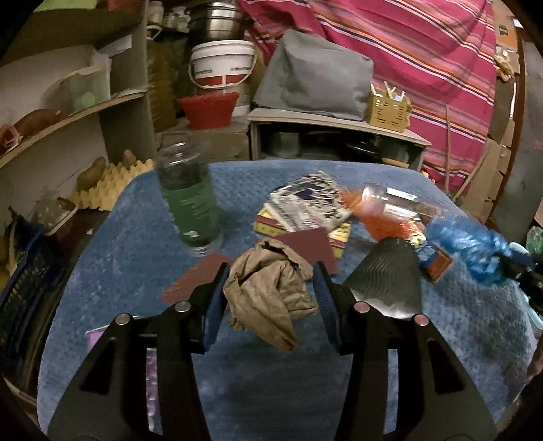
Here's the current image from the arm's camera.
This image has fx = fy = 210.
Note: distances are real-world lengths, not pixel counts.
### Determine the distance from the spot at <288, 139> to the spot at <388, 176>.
52.5 cm

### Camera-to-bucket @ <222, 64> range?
70.1 cm

